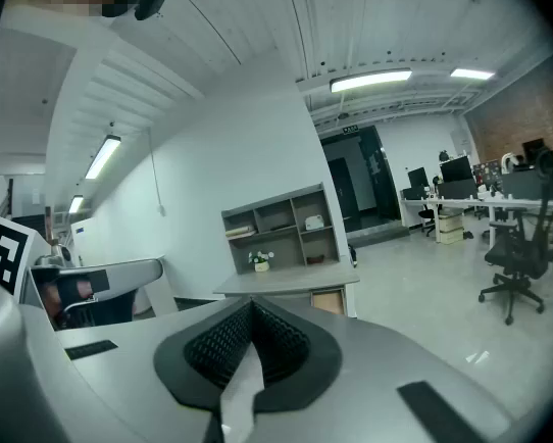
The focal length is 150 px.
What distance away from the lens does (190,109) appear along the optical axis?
1349 millimetres

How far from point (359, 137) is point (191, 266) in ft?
15.146

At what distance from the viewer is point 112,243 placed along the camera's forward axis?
6.635 ft

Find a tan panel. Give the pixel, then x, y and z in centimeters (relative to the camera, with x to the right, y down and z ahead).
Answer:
(329, 303), at (31.7, 48.0, 84.0)

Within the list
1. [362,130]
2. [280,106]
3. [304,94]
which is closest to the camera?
[280,106]

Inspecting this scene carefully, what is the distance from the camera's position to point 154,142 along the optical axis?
1.520m

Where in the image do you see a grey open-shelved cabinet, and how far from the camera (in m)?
[279,230], 1.135 m

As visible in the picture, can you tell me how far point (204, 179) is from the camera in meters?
1.373

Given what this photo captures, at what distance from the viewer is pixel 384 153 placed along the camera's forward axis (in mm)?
2964

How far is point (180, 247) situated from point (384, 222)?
13.142 feet

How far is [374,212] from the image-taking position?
382.5 cm

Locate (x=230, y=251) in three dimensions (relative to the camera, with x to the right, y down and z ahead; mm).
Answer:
(-428, 283, 1373)

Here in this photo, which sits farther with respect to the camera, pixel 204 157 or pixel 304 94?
pixel 304 94

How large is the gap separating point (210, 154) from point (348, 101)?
2515 mm

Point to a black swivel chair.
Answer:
[513, 256]

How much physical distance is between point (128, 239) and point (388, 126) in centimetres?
562.3

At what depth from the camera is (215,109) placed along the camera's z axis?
1.277 meters

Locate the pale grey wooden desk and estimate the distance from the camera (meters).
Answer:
(289, 283), 0.923 meters

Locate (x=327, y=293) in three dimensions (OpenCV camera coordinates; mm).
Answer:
(315, 437, 890)

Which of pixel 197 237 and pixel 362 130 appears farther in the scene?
pixel 362 130

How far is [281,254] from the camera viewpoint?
127.5 centimetres
